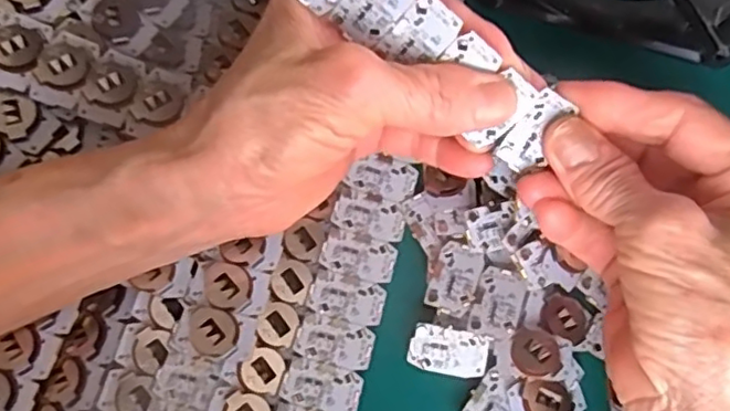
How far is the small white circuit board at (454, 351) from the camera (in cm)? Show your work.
Edge pixels: (408, 344), (488, 360)
True size ≈ 3.2 cm
Apparent size = √((488 - 408)² + (360 - 344)²) = 82 px
Focal length ≈ 670 px
Distance = focal length · true size / apparent size = 670 · 3.2 / 82 = 26.1 cm
